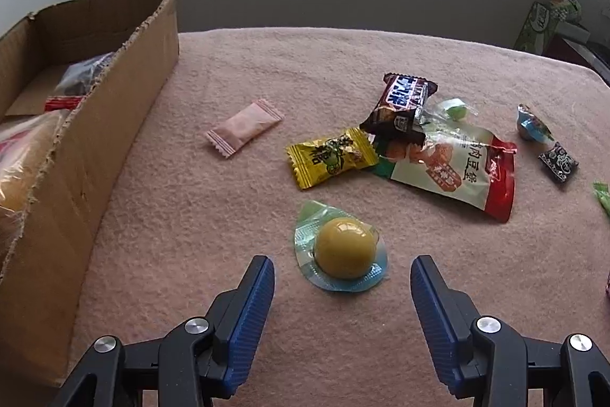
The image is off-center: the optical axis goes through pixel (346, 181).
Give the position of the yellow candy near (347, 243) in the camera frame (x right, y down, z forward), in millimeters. (2, 27, 131)
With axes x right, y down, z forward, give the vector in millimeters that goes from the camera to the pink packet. (-51, -37, 190)
